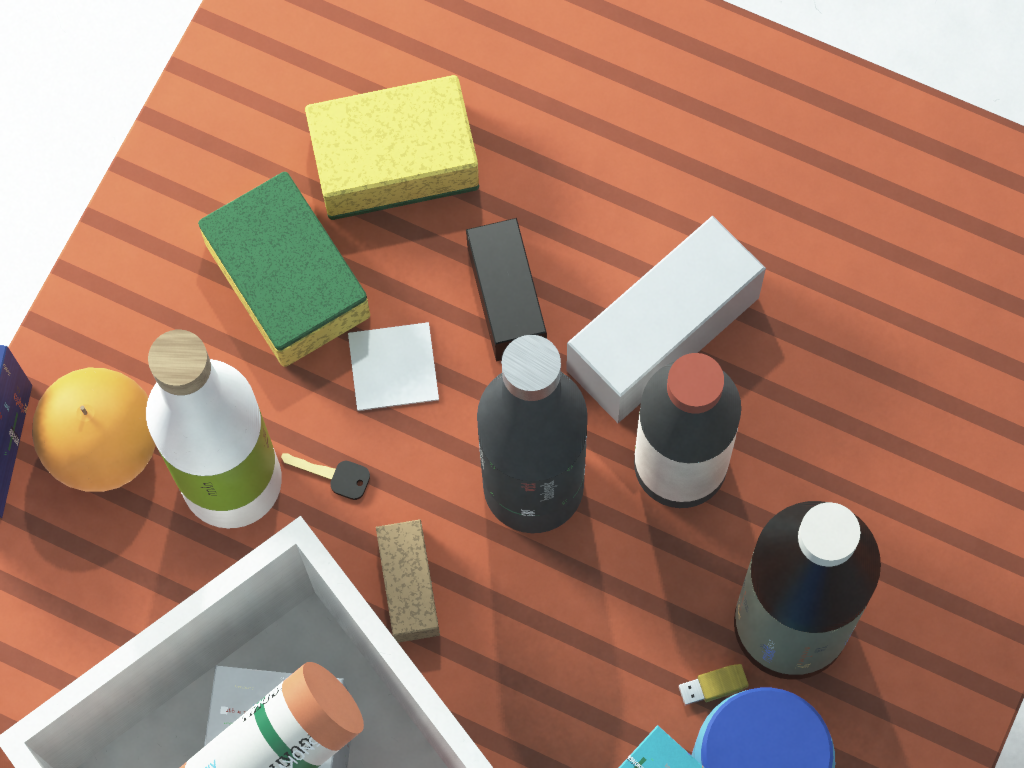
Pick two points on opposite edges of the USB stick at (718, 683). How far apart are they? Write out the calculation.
Real span ≈ 3.8 cm
Edge pixels: (681, 695), (744, 675)
Span in pixels = √((744 − 681)² + (695 − 675)²) = 66 px
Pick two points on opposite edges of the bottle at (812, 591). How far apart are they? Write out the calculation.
Real span ≈ 6.4 cm
Edge pixels: (748, 570), (864, 609)
Span in pixels = √((864 − 748)² + (609 − 570)²) = 122 px
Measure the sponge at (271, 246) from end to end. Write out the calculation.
Real span ≈ 10.2 cm
Edge pixels: (240, 196), (330, 340)
Span in pixels = √((330 − 240)² + (340 − 196)²) = 170 px
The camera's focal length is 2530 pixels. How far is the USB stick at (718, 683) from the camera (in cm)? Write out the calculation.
Depth = focal length × real span ÷ span in pixels = 2530 × 3.8 ÷ 66 = 145.7 cm
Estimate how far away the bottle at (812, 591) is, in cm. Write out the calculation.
Depth = focal length × real span ÷ span in pixels = 2530 × 6.4 ÷ 122 = 132.7 cm
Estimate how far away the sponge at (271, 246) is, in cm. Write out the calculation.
Depth = focal length × real span ÷ span in pixels = 2530 × 10.2 ÷ 170 = 151.8 cm
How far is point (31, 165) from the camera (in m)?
2.314
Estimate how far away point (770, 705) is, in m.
1.342
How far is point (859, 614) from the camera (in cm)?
134.8
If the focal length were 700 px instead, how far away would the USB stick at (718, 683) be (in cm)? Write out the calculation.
Depth = focal length × real span ÷ span in pixels = 700 × 3.8 ÷ 66 = 40.3 cm
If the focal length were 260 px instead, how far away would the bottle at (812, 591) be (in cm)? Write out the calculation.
Depth = focal length × real span ÷ span in pixels = 260 × 6.4 ÷ 122 = 13.6 cm
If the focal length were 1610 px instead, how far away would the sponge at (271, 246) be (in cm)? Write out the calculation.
Depth = focal length × real span ÷ span in pixels = 1610 × 10.2 ÷ 170 = 96.6 cm
